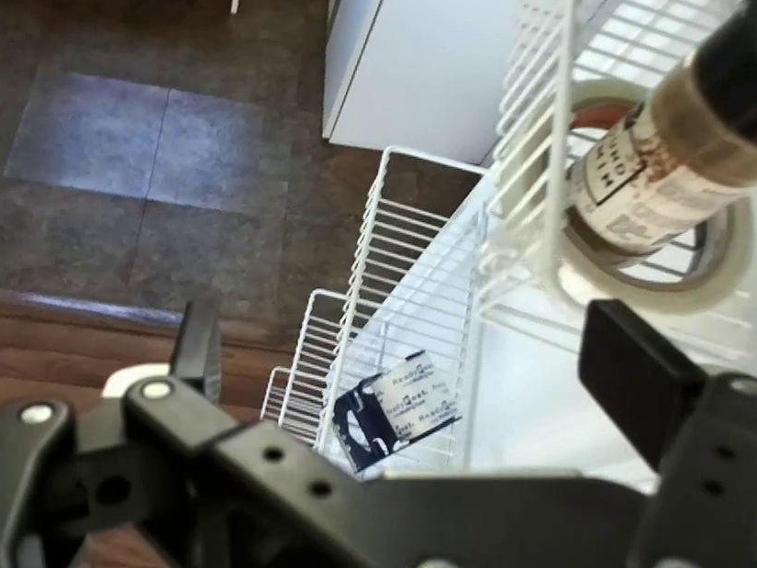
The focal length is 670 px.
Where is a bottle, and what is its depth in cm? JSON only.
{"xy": [756, 98], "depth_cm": 17.4}
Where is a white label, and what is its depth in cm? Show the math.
Pixel: (642, 199)
Edge pixels: (600, 141), (687, 228)
Size in the image = √((687 − 600)² + (228 − 141)²) = 123 px
Physical size ≈ 3.9 cm
Depth = focal length × physical size ÷ size in the image = 670 × 3.9 ÷ 123 = 21.2 cm
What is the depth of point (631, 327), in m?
0.140
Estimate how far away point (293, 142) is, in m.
1.504
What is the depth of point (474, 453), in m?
0.527
